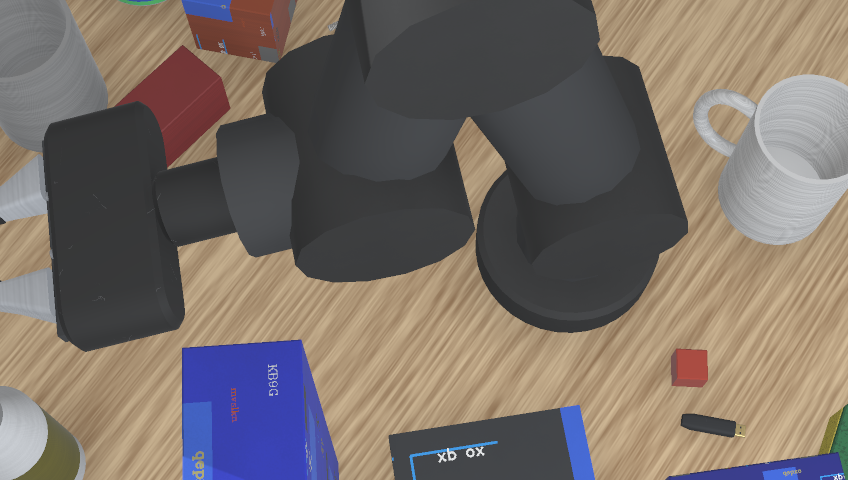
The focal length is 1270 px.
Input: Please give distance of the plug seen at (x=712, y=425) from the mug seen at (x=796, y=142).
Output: ~21.1 centimeters
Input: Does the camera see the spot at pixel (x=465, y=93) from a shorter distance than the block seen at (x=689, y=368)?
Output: yes
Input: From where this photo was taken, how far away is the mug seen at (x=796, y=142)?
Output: ~88.4 centimeters
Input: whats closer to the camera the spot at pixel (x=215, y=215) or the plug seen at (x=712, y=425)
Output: the spot at pixel (x=215, y=215)
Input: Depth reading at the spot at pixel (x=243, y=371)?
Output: ~55.7 centimeters
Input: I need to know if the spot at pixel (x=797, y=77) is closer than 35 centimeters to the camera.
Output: no
